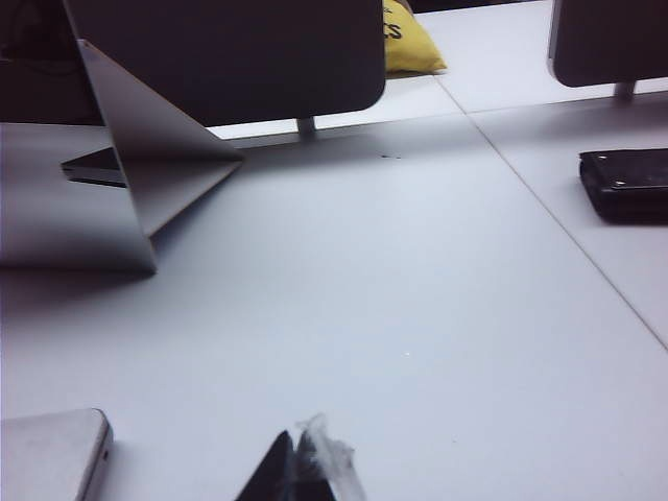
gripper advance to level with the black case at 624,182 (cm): 30
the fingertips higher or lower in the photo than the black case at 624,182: lower
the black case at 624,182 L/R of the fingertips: right
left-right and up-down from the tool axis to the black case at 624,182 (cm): 23 right / 7 down
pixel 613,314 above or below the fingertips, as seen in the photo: above
